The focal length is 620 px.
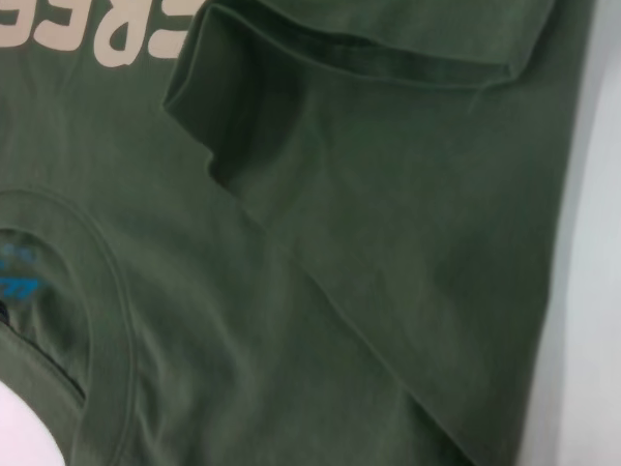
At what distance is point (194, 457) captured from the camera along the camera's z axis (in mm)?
247

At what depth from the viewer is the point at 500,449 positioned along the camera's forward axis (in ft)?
0.647

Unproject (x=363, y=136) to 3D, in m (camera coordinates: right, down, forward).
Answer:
(0.020, -0.036, 0.231)

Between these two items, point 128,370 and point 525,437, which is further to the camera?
point 128,370

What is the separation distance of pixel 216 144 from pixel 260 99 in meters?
0.027

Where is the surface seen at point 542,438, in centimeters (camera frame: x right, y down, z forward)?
(7.1, 6.3, 19.4)

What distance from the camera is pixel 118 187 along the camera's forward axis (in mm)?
283

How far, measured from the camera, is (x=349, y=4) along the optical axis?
9.53 inches

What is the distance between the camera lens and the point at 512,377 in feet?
0.651

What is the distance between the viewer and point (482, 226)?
207 millimetres

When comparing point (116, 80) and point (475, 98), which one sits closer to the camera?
point (475, 98)

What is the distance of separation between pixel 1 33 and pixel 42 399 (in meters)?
0.194

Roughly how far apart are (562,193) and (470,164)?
30 mm

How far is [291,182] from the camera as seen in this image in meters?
0.243

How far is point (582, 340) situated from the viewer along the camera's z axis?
193 mm

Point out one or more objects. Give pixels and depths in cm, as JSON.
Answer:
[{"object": "folded sleeve", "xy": [385, 40], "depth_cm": 23.1}, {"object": "collar", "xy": [107, 290], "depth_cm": 27.8}]
